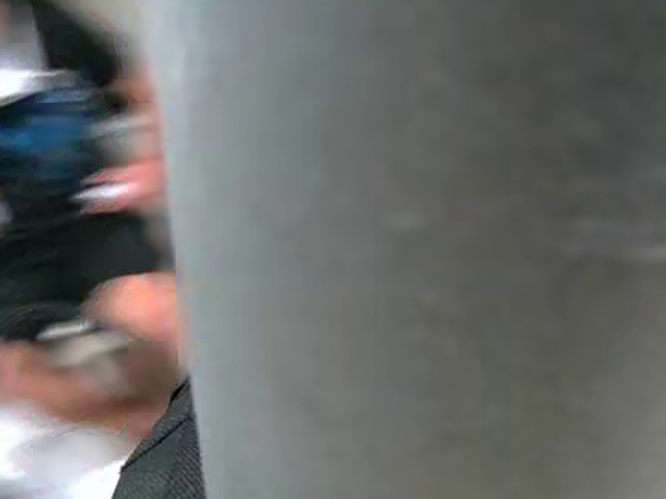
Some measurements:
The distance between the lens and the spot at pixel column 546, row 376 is 4.2 cm.
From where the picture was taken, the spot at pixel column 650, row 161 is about 3.8 cm away.
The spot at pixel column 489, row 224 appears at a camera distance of 3.9 cm.
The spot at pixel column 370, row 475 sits 4.8 cm from the camera.
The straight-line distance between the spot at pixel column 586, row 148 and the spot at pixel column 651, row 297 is 1.2 cm.
